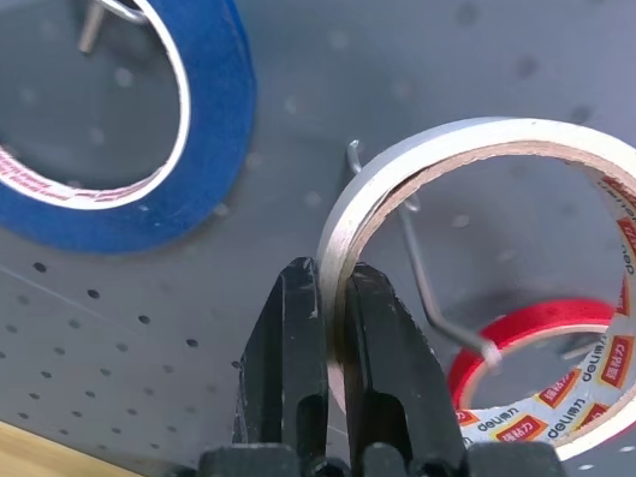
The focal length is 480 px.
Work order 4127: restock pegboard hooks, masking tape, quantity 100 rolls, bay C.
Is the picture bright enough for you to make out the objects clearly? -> Yes, the lighting is good enough to see the objects clearly.
Now determine: the spot at pixel 437,99 or the cream-white tape roll at 488,141, which is farther from the camera? -> the spot at pixel 437,99
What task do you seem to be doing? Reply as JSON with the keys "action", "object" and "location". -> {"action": "hanging or removing", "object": "white tape roll", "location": "pegboard hook"}
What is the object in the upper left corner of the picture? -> A roll of blue tape
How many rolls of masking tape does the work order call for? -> The work order calls for 100 rolls of masking tape.
